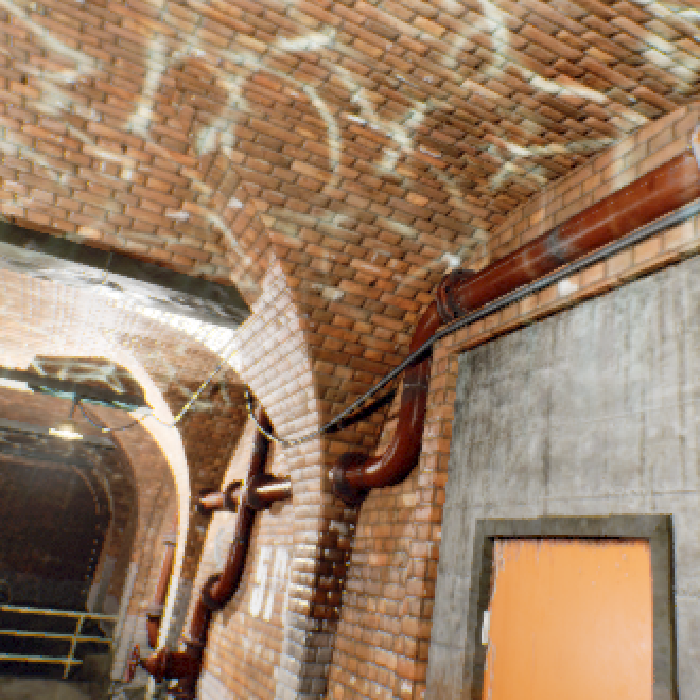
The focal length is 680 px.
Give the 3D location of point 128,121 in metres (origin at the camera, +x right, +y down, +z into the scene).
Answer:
(-1.21, -1.29, 3.82)

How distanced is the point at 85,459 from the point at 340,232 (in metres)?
16.2

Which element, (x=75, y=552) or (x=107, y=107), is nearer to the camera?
(x=107, y=107)

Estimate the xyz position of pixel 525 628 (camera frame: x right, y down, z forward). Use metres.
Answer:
(0.78, 1.20, 3.02)

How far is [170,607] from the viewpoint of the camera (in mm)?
9507

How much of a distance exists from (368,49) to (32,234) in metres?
2.89

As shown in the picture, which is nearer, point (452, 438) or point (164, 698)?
point (452, 438)

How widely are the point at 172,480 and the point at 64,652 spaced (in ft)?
19.3

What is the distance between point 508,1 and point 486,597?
2673mm

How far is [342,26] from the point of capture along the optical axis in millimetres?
2887

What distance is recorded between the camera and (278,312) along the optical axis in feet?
16.2

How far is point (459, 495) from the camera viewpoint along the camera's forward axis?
12.3ft

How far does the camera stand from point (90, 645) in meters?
16.3

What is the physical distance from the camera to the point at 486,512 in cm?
346

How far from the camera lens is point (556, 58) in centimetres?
277

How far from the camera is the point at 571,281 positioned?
310 cm

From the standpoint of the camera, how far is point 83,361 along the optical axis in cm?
893

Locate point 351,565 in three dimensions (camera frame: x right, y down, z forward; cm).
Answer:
(4, 151, 505)

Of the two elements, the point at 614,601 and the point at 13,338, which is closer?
the point at 614,601

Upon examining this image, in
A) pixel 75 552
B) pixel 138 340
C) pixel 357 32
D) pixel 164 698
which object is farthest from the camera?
pixel 75 552

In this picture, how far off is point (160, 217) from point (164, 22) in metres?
1.65

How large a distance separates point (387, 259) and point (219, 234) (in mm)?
1162

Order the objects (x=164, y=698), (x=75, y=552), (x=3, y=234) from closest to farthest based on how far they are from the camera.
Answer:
(x=3, y=234), (x=164, y=698), (x=75, y=552)
